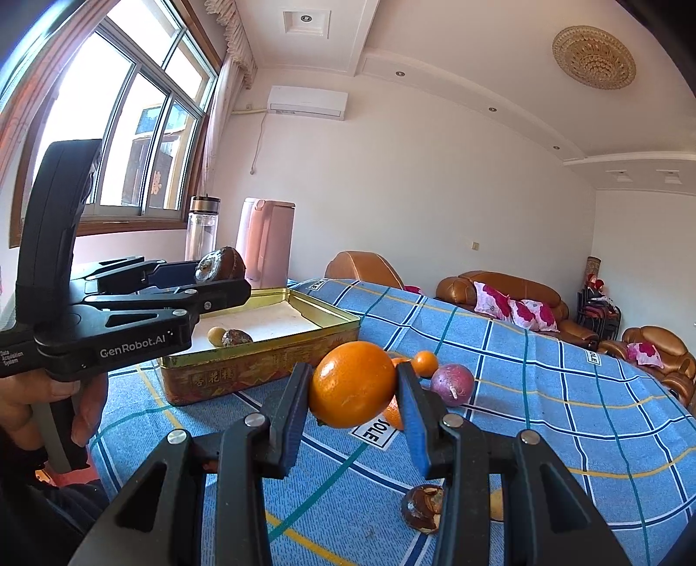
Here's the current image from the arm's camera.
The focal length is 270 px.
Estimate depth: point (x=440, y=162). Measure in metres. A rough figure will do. Roughly 2.52 metres.
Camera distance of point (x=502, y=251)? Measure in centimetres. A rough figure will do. Depth: 283 centimetres.
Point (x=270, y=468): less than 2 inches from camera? No
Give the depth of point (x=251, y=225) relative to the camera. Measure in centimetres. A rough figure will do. Roughly 48 centimetres from the viewpoint.
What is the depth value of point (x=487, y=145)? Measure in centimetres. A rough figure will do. About 251 centimetres.
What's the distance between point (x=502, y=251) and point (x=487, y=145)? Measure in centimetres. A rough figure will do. The distance is about 133 centimetres.
